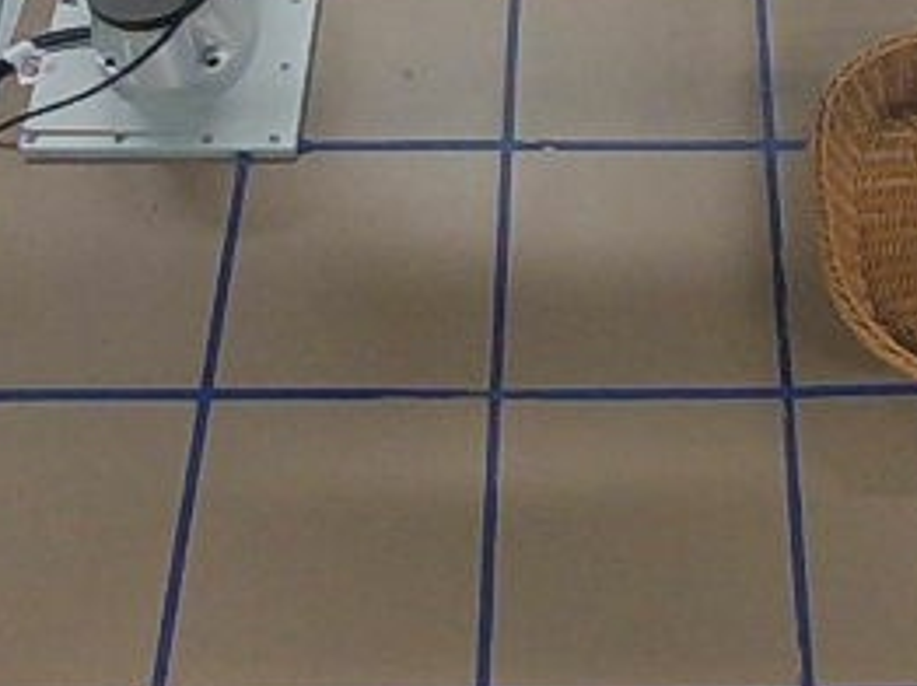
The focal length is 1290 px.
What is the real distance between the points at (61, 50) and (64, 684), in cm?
57.8
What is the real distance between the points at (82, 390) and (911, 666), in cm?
69.5
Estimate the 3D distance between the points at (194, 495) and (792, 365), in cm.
49.3
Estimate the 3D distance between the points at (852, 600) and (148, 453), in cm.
56.8
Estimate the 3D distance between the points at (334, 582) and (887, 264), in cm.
52.0
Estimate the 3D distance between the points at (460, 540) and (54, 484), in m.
0.329
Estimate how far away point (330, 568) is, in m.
0.998
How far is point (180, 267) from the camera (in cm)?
112.4
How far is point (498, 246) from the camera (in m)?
1.133
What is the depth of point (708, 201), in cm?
115.3
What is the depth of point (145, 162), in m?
1.178
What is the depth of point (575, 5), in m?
1.265
